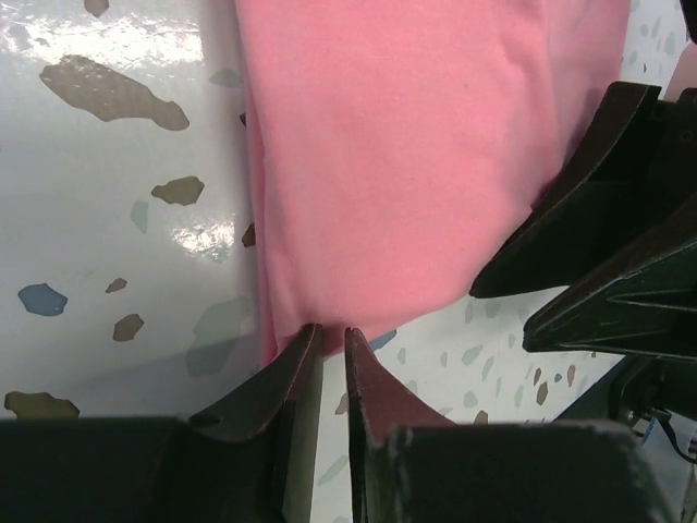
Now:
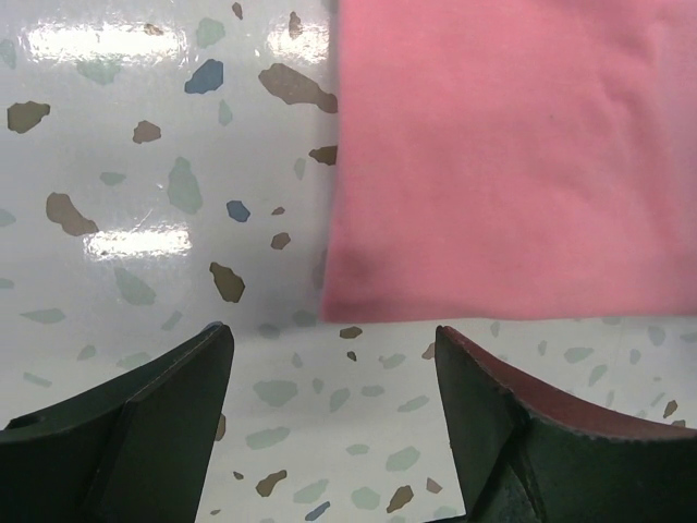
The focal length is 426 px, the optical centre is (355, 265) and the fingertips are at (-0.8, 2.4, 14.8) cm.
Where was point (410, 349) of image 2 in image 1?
[325, 407]
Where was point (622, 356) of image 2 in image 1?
[503, 344]
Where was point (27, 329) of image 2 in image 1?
out of view
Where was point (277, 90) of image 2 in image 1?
[81, 100]
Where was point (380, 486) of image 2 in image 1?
out of view
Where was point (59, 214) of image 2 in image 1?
out of view
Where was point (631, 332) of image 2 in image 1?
[507, 320]
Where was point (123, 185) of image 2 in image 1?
out of view
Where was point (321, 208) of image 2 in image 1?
[184, 267]
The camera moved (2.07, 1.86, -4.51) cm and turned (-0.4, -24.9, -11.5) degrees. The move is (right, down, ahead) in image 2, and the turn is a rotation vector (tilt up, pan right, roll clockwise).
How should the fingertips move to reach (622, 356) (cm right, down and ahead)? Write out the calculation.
In image 1: (503, 344)
Lens distortion: small
Without the rotation = (503, 344) rotated by (0.4, 24.9, 11.5) degrees = (737, 423)
Disparity in x = 737 - 622 = 115 px
Pixels from centre = 737 - 355 = 382 px
Depth = (focal length × move right - pixels from centre × move ahead) / disparity = (426 × 2.07 - 382 × (-4.51)) / 115 = (881.82 - (-1722.82)) / 115 = 2604.64 / 115 = 22.6 cm
Right of the camera ≈ 14.4 cm
Down from the camera ≈ 4.9 cm
Offset = (right, down, depth) - fingertips = (14.4, 4.9, 22.6) - (-0.8, 2.4, 14.8) = (15.2, 2.5, 7.8) cm
Is that point where the fingertips would close? no
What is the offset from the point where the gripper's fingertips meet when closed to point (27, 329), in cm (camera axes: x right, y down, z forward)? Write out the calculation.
In image 1: out of view, so can't triangulate
Depth by eye ≈ 16.8 cm
Right of the camera ≈ -13.1 cm
Down from the camera ≈ 2.6 cm
Offset = (right, down, depth) - fingertips = (-13.1, 2.6, 16.8) - (-0.8, 2.4, 14.8) = (-12.3, 0.2, 2.0) cm
Is that point where the fingertips would close? no
